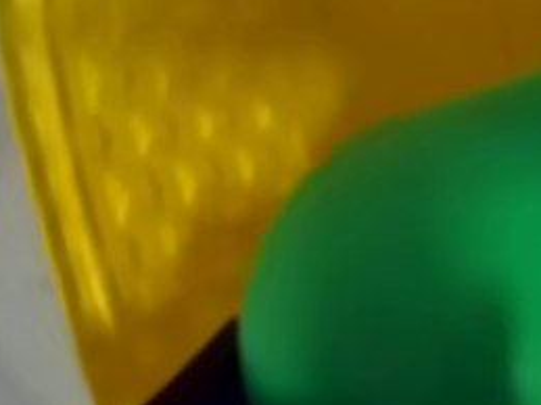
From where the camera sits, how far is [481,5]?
24.8 cm

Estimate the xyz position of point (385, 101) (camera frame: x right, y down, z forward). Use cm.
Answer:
(3.8, -3.4, 26.7)

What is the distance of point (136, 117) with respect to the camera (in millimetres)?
234

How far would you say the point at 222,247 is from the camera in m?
0.25

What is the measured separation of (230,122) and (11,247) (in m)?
0.17

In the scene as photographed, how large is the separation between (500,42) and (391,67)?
0.124 ft

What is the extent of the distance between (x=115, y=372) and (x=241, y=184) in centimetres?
7.7

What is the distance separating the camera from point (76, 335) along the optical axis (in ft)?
0.67

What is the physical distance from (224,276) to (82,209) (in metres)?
0.05

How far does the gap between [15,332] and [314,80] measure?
0.693ft

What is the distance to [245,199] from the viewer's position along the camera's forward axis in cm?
25.6

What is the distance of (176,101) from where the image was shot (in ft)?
0.81

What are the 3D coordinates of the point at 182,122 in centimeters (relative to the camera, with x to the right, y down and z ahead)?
(-2.7, -2.4, 24.6)

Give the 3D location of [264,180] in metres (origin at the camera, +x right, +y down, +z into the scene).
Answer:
(-0.002, -0.007, 0.262)

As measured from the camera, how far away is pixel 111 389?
20.5 centimetres

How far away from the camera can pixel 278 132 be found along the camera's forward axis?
268mm

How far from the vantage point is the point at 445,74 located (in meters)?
0.26
